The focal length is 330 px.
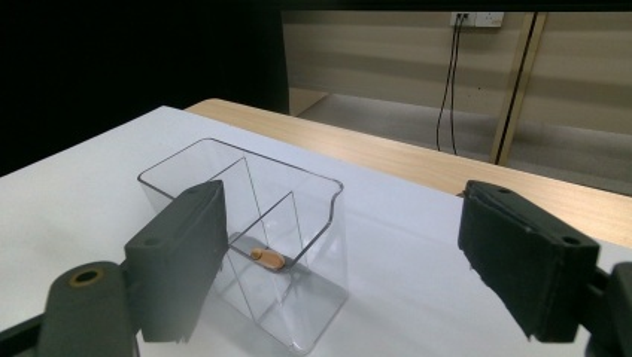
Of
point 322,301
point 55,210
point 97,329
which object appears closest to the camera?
point 97,329

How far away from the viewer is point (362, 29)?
55.33 inches

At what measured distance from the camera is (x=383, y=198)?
0.318 m

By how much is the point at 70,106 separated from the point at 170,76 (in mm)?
396

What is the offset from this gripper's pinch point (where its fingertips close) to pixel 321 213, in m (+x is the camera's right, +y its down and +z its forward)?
(-0.005, 0.016, 0.094)

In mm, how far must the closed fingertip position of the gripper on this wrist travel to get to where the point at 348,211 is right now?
200

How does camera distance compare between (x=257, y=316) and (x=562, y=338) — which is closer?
(x=562, y=338)

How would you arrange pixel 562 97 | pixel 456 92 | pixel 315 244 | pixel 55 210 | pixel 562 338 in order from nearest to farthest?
pixel 562 338
pixel 315 244
pixel 55 210
pixel 562 97
pixel 456 92

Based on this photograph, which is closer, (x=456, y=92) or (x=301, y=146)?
(x=301, y=146)

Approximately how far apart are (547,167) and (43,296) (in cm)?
163.1

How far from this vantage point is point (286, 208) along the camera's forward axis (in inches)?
8.44

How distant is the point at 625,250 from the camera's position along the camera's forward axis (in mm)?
239

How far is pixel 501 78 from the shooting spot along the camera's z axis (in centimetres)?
120.4

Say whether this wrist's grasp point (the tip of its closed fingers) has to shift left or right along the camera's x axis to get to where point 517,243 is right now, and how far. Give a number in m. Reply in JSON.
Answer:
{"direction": "right", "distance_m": 0.038}

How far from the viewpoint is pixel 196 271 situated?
0.247 feet

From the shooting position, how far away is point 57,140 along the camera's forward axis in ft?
3.623

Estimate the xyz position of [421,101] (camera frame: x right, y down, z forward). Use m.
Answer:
(0.467, -0.335, 1.429)

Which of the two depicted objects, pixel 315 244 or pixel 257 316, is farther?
pixel 257 316

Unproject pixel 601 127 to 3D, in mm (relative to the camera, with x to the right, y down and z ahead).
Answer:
(997, -176, 1121)

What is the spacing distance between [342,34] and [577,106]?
96.0cm

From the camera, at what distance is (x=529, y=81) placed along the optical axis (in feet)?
3.831

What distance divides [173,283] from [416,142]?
165.5cm

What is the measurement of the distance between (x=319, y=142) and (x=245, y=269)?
1.018 ft

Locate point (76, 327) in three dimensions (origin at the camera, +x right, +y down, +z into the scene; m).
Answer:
(-0.036, 0.023, 0.048)

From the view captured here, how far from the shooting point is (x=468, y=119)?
5.217 ft

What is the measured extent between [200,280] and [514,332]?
0.208m

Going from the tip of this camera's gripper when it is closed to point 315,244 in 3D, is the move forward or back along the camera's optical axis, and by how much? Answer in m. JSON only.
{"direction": "forward", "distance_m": 0.057}
